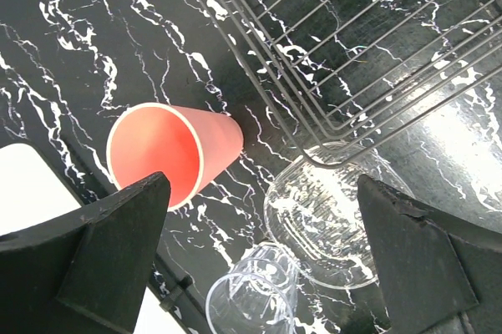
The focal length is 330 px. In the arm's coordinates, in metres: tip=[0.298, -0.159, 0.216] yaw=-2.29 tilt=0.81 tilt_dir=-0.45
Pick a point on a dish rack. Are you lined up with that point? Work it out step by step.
Dish rack: at (331, 21)
Where the gripper would land if lowered straight down: (317, 138)
Offset right in the image ≈ 0.011 m
Offset up in the image ≈ 0.120 m
Image right, in the arm's axes = (cos(yaw), sin(yaw)) = (cos(-2.29), sin(-2.29)) = (-0.659, -0.752)
Image up, in the arm's axes = (-sin(yaw), cos(yaw)) = (0.752, -0.659)
Move = offset right · image right + offset up · image up = 0.011 · (-0.659, -0.752) + 0.120 · (0.752, -0.659) = (0.083, -0.087) m
New position = tip + move = (0.298, -0.159) + (0.083, -0.087) = (0.381, -0.246) m
Distance to move = √(0.083² + (-0.087)²) = 0.120 m
Lined up (within 0.02 m)? 0.120 ≥ 0.02, so no
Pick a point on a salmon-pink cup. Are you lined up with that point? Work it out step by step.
Salmon-pink cup: at (188, 144)
Where the gripper would land if lowered straight down: (317, 138)
Offset right in the image ≈ -0.145 m
Offset up in the image ≈ -0.011 m
Image right, in the arm's axes = (cos(yaw), sin(yaw)) = (cos(-2.29), sin(-2.29)) = (-0.659, -0.752)
Image up, in the arm's axes = (-sin(yaw), cos(yaw)) = (0.752, -0.659)
Move = offset right · image right + offset up · image up = -0.145 · (-0.659, -0.752) + (-0.011) · (0.752, -0.659) = (0.087, 0.116) m
New position = tip + move = (0.298, -0.159) + (0.087, 0.116) = (0.385, -0.043) m
Distance to move = √(0.087² + 0.116²) = 0.145 m
Lined up (within 0.02 m)? 0.145 ≥ 0.02, so no
